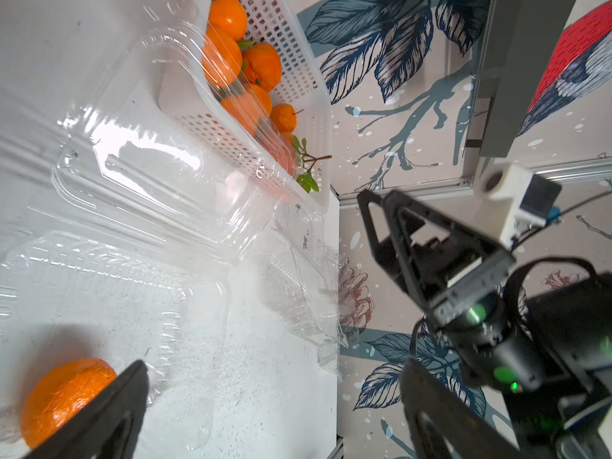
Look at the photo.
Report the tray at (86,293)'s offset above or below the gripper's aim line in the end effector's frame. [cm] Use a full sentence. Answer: For the arm to point straight at the tray at (86,293), its up/down shift in the tool frame is 6.5 cm down.
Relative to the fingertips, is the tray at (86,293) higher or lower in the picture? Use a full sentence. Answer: The tray at (86,293) is higher in the picture.
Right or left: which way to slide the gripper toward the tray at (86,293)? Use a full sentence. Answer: Horizontally, the tray at (86,293) is offset from the gripper to the left.
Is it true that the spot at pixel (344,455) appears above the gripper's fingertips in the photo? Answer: No.
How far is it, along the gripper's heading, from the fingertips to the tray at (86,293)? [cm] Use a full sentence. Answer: Along the tool axis, the tray at (86,293) sits beyond the tool tip by 11.4 cm.
